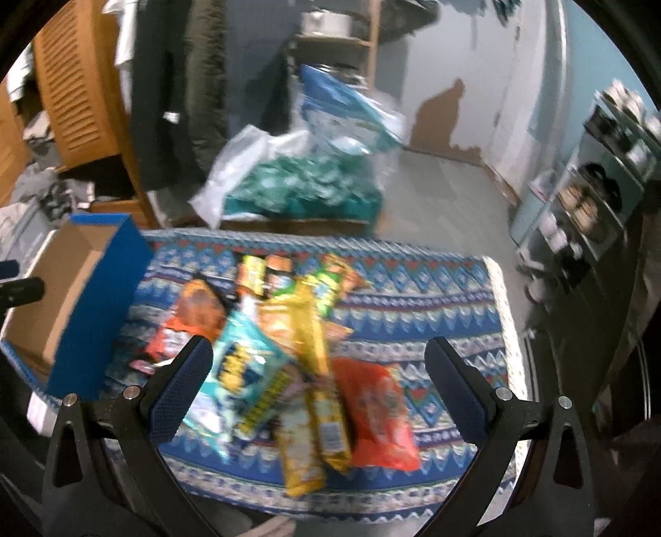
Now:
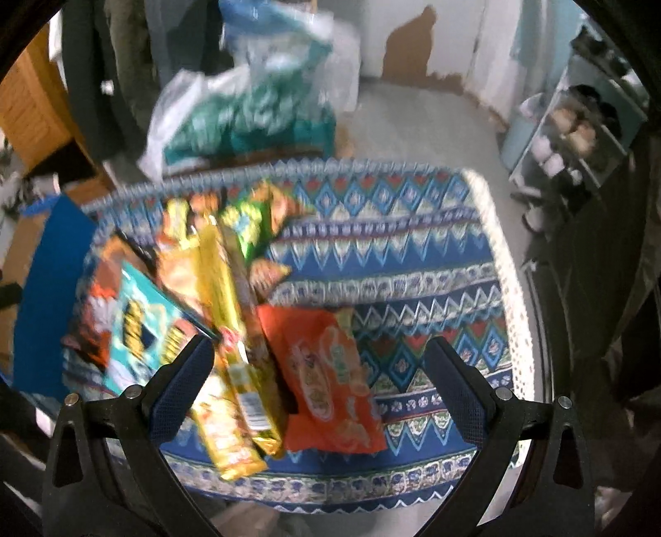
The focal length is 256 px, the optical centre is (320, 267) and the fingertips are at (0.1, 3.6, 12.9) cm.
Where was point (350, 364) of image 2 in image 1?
[398, 405]
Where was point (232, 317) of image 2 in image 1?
[322, 365]
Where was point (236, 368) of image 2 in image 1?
[322, 403]
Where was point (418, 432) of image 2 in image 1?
[441, 457]
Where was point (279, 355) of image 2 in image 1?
[349, 395]
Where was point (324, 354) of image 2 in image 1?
[381, 396]
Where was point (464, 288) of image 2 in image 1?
[479, 352]
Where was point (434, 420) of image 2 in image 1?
[453, 449]
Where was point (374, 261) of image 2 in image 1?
[415, 329]
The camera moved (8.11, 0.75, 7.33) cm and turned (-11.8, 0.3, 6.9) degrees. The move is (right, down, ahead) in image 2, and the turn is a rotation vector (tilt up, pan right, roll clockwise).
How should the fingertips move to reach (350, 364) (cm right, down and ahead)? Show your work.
In image 1: (398, 405)
Lens distortion: too large to triangulate
Estimated depth ~ 21.4 cm
Right of the camera ~ 2.7 cm
Down from the camera ~ 8.6 cm
From the fingertips = (right, down, depth) - fingertips = (2.7, 8.6, 21.4) - (0.1, 3.6, 12.9) = (2.6, 5.0, 8.5) cm
Between the fingers? no
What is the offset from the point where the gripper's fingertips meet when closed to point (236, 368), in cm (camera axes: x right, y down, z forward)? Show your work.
In image 1: (322, 403)
Lens distortion: too large to triangulate
Estimated depth ~ 18.3 cm
Right of the camera ~ -6.6 cm
Down from the camera ~ 8.0 cm
From the fingertips = (right, down, depth) - fingertips = (-6.6, 8.0, 18.3) - (0.1, 3.6, 12.9) = (-6.7, 4.4, 5.4) cm
Between the fingers? no
